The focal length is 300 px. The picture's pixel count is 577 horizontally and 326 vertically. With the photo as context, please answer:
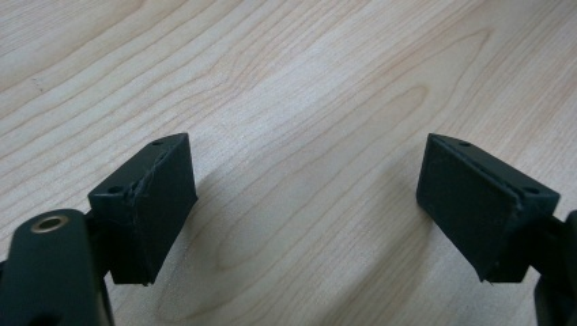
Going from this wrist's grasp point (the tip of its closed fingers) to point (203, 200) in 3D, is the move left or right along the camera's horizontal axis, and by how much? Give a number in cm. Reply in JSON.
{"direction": "left", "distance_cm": 3.3}

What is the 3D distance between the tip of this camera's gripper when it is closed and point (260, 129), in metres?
0.017

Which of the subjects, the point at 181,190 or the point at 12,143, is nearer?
the point at 181,190

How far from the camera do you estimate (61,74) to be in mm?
118

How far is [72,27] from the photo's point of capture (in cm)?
12.8

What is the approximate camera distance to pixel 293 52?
0.125m

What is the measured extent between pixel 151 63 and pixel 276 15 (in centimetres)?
5.8

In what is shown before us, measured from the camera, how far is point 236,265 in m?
0.091

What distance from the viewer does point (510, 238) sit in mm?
63

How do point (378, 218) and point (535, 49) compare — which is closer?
point (378, 218)

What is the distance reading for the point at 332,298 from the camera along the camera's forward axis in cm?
8.7

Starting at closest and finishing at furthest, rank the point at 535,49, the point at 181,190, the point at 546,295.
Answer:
the point at 546,295
the point at 181,190
the point at 535,49

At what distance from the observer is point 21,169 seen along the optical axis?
0.336 ft

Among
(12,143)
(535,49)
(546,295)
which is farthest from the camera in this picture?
(535,49)

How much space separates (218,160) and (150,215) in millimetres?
40

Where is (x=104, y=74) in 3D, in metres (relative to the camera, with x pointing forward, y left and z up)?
(0.119, 0.075, 0.036)

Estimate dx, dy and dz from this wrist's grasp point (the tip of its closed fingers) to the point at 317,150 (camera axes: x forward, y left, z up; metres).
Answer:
(-0.001, -0.006, 0.000)

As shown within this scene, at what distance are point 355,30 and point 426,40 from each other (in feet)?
0.102

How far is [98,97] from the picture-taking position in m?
0.114

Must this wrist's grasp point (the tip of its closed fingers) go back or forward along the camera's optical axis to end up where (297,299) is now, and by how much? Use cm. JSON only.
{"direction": "back", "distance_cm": 2.1}

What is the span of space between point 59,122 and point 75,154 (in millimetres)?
16

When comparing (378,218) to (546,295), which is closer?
(546,295)

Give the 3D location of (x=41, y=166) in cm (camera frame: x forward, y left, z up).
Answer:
(10.3, 8.7, -0.1)

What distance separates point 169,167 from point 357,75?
3.25 inches

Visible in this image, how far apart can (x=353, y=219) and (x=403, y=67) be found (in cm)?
6.9

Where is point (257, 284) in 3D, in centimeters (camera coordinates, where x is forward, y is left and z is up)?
(8.9, 0.9, -3.7)

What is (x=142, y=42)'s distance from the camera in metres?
0.125
